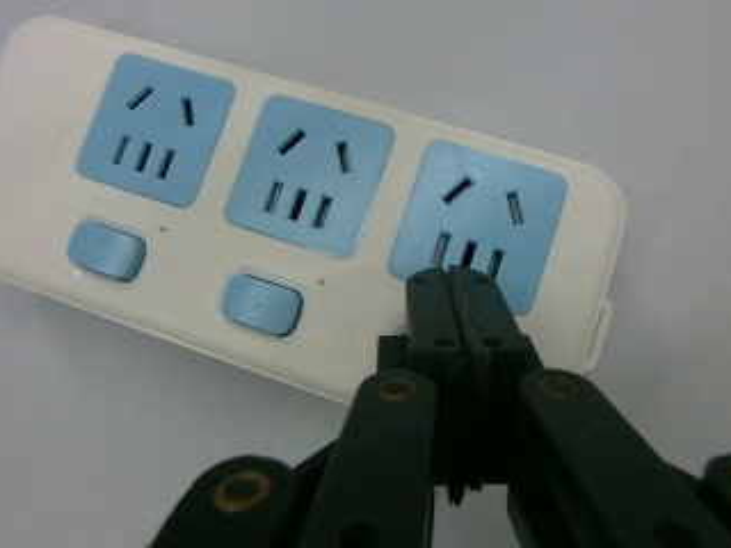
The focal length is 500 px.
How far from the camera would you say the power strip located at column 37, row 160 is, in cm? Reply in plain English. The depth at the power strip located at column 37, row 160 is 13.4 centimeters.
What is the depth value of the spot at pixel column 359, row 174, in cm? Reply in plain English. The camera is separated from the spot at pixel column 359, row 174 by 11.9 centimeters.
Is the spot at pixel column 241, row 430 nearer the camera than the spot at pixel column 439, row 377 is? Yes or no? no
Depth reading at the spot at pixel column 117, row 478, in cm? Reply in plain English. The picture puts the spot at pixel column 117, row 478 at a depth of 15.1 centimeters.
Given the spot at pixel column 526, row 473 and the spot at pixel column 236, row 389, return the one closer to the camera. Reply in plain English. Looking at the spot at pixel column 526, row 473 and the spot at pixel column 236, row 389, what sits nearer the lens is the spot at pixel column 526, row 473.
